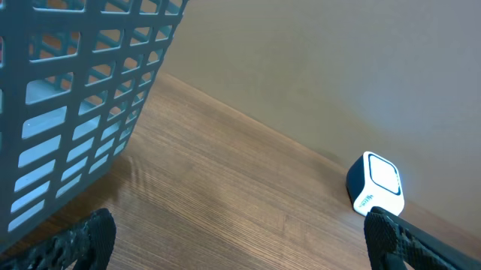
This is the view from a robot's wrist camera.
* **gripper tip distance to the basket located at (68,98):** 0.122 metres
